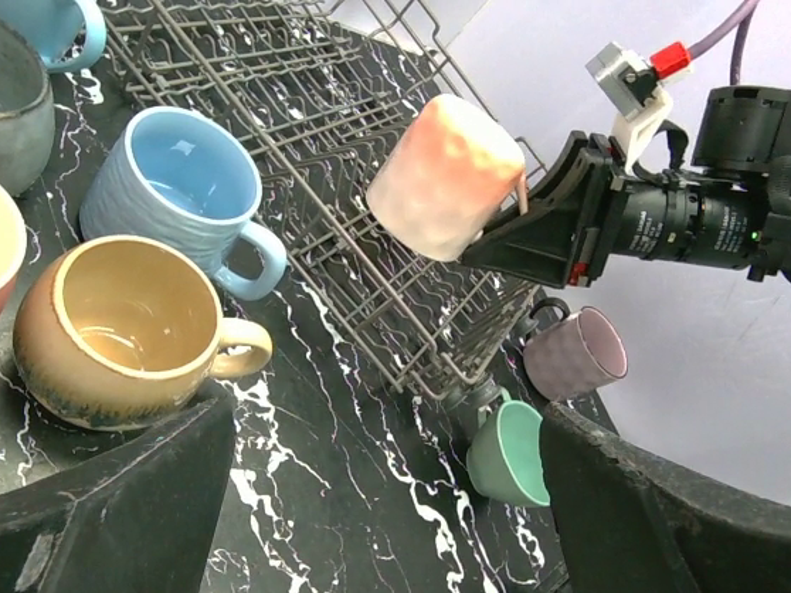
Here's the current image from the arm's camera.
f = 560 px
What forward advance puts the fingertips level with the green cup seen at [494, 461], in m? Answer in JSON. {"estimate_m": 0.146}
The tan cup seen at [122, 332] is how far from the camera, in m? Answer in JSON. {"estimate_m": 0.346}
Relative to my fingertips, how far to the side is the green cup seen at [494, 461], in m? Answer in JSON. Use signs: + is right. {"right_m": 0.088}
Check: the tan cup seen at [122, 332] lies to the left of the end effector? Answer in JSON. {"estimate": true}
